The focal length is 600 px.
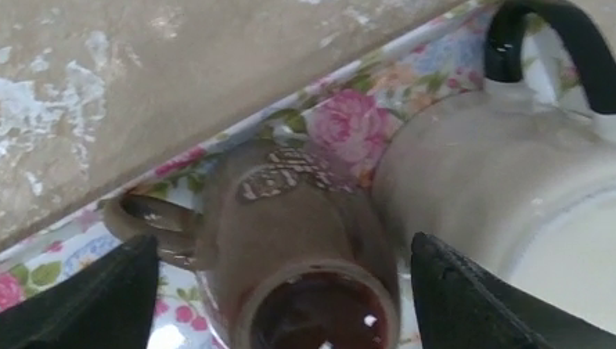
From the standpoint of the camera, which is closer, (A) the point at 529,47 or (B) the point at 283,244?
(B) the point at 283,244

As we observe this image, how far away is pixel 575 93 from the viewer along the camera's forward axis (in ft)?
0.744

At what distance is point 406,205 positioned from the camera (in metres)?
0.193

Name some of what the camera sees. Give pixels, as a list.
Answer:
- tray [3, 298]

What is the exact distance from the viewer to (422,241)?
0.136m

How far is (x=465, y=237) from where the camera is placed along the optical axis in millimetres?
159

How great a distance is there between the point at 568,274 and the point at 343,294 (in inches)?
2.31

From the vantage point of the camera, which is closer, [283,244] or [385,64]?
[283,244]

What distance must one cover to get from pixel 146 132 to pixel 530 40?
0.145 meters

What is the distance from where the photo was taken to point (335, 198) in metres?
0.166

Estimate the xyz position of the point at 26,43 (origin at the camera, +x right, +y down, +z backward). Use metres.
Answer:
(-0.095, -0.044, -0.200)

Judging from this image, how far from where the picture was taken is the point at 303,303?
14.3cm

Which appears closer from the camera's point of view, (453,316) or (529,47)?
(453,316)

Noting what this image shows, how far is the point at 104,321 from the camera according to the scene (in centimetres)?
10.0

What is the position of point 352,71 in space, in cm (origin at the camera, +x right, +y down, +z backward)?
(1.5, -3.5, -20.6)

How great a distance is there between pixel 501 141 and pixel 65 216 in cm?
15.3

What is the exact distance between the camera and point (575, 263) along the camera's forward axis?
6.05 inches

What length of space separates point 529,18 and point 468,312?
0.140 metres
